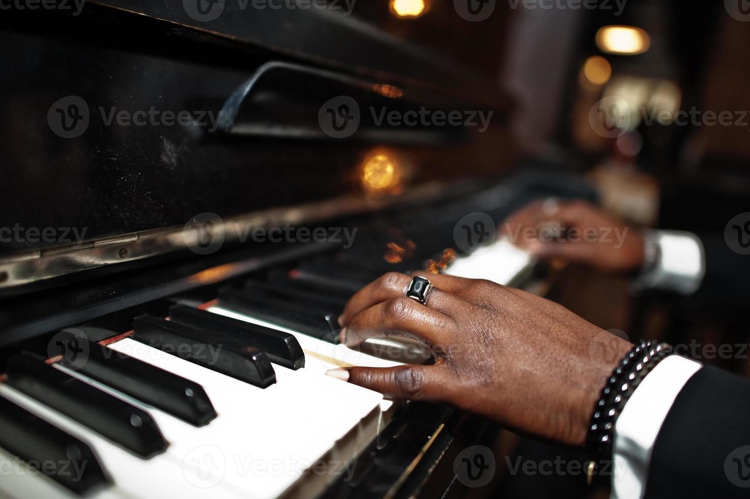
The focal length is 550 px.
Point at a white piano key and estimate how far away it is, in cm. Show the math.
Pixel: (267, 424)
Endpoints: (109, 345), (372, 435)
Size in the image = √((372 − 109)² + (435 − 345)²) = 278 px
True size ≈ 11.8 cm
Depth = focal length × true size / size in the image = 550 × 11.8 / 278 = 23.3 cm
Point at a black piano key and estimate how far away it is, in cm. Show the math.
Pixel: (143, 383)
Endpoints: (63, 356), (215, 414)
Size in the image = √((215 − 63)² + (414 − 356)²) = 163 px
True size ≈ 7.0 cm
Depth = focal length × true size / size in the image = 550 × 7.0 / 163 = 23.6 cm
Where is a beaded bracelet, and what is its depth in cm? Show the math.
Pixel: (618, 398)
Endpoints: (587, 481), (650, 340)
Size in the image = √((650 − 587)² + (481 − 340)²) = 154 px
True size ≈ 7.8 cm
Depth = focal length × true size / size in the image = 550 × 7.8 / 154 = 27.9 cm
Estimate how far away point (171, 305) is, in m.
0.318
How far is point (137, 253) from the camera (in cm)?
30.7
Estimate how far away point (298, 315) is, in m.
0.323
